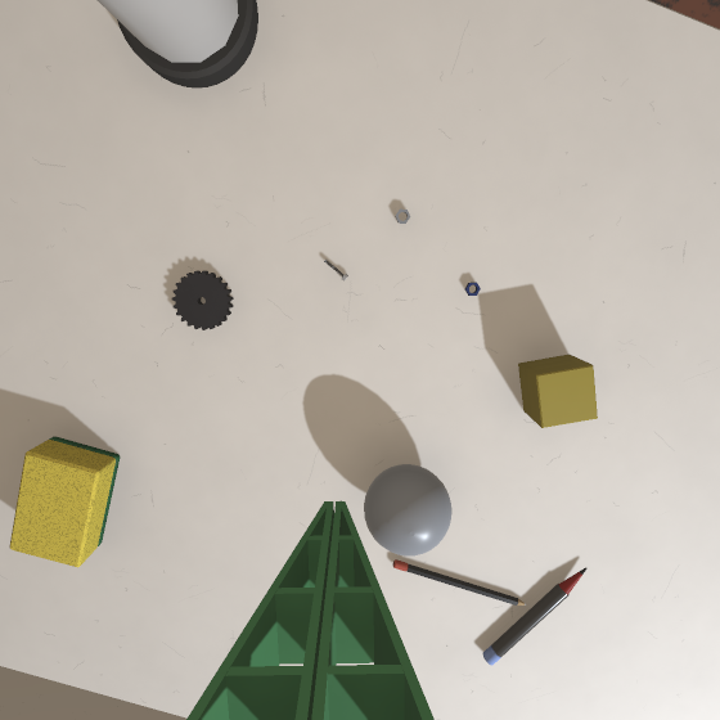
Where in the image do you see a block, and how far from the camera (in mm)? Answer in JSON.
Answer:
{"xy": [558, 390], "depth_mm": 330}

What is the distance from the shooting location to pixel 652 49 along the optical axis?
0.320 m

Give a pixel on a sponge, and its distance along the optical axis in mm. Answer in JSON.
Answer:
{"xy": [63, 500], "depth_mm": 356}

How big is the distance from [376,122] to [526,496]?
12.46 inches

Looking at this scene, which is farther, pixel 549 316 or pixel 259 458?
pixel 259 458

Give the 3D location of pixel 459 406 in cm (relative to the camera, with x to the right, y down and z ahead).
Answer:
(8.0, 3.8, 37.4)

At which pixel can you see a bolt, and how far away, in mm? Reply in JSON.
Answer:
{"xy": [336, 270], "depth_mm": 348}

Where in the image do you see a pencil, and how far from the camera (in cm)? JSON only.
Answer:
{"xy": [457, 583], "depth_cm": 40.1}

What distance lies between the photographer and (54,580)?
1.341 feet

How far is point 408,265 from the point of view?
351mm

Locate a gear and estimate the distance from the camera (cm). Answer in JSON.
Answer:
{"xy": [194, 305], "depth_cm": 35.0}

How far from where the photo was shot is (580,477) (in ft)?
1.269

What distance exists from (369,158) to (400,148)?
0.023 metres

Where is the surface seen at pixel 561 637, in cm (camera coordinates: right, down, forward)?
(18.1, 24.9, 41.9)

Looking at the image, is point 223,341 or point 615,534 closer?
point 223,341

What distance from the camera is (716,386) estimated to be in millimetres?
370

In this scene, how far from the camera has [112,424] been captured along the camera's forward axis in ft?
1.242

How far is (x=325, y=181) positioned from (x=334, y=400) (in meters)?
0.166

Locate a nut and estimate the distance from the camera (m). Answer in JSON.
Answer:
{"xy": [475, 292], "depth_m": 0.352}

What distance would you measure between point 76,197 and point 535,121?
33.6 centimetres

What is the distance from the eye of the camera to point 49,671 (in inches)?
16.88

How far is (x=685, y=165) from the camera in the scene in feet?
1.102

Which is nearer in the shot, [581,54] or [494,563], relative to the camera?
[581,54]
